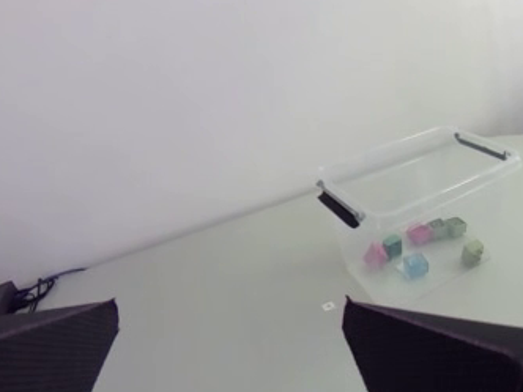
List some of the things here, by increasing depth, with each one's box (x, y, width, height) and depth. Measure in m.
1. small colored cube: [406, 225, 27, 21]; 0.395 m
2. small colored cube: [383, 235, 19, 25]; 0.402 m
3. small colored cube: [399, 252, 29, 27]; 0.447 m
4. small colored cube: [364, 242, 25, 27]; 0.449 m
5. small colored cube: [462, 239, 22, 29]; 0.455 m
6. clear plastic container: [318, 128, 203, 177]; 0.552 m

